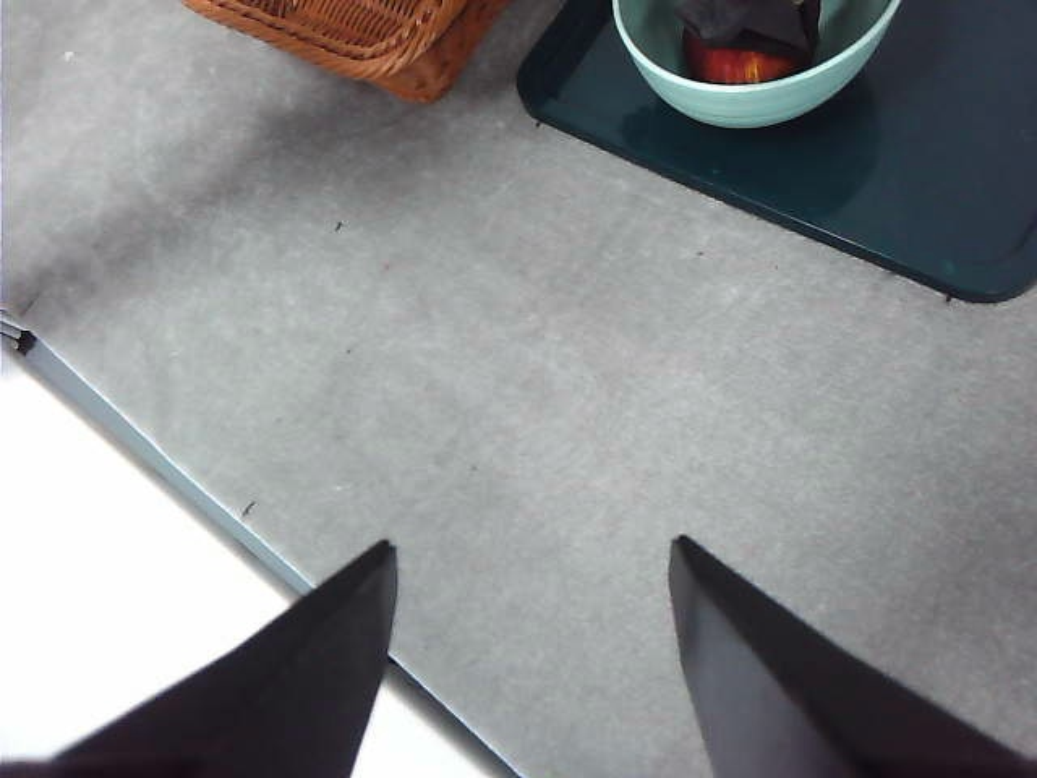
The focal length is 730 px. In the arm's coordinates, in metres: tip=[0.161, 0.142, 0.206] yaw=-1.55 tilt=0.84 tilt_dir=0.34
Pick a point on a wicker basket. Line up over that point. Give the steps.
Wicker basket: at (409, 47)
Spot straight below the gripper: (685, 646)
Offset right in the picture ≈ -0.099 m
Offset up in the picture ≈ 0.264 m
Picture right, in the arm's axes = (cos(yaw), sin(yaw)) = (cos(-1.55), sin(-1.55)) = (0.021, -1.000)
Picture up, in the arm's axes = (-sin(yaw), cos(yaw)) = (1.000, 0.021)
Move = offset right × picture right + offset up × picture up = -0.099 × (0.021, -1.000) + 0.264 × (1.000, 0.021) = (0.262, 0.105) m
Target = tip + move = (0.161, 0.142) + (0.262, 0.105) = (0.423, 0.247) m
Length of the move = √(0.262² + 0.105²) = 0.282 m
Lined up before moving (within 0.02 m)? 0.282 ≥ 0.02, so no
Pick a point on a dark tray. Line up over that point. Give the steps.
Dark tray: at (909, 174)
Spot straight below the gripper: (685, 646)
Offset right in the picture ≈ 0.112 m
Offset up in the picture ≈ 0.190 m
Picture right, in the arm's axes = (cos(yaw), sin(yaw)) = (cos(-1.55), sin(-1.55)) = (0.021, -1.000)
Picture up, in the arm's axes = (-sin(yaw), cos(yaw)) = (1.000, 0.021)
Move = offset right × picture right + offset up × picture up = 0.112 × (0.021, -1.000) + 0.190 × (1.000, 0.021) = (0.192, -0.108) m
Target = tip + move = (0.161, 0.142) + (0.192, -0.108) = (0.353, 0.034) m
Length of the move = √(0.192² + (-0.108)²) = 0.220 m
Lined up before moving (within 0.02 m)? 0.220 ≥ 0.02, so no
